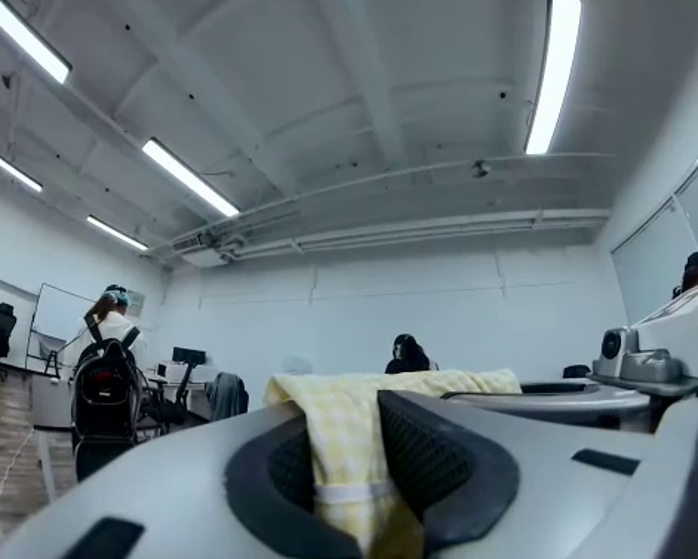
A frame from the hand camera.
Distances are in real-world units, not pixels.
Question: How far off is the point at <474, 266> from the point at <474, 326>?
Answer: 71.8 centimeters

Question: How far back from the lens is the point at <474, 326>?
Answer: 215.8 centimeters

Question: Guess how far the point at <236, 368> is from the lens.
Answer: 301.0 centimeters

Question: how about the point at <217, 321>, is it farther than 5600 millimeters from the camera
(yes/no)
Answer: No

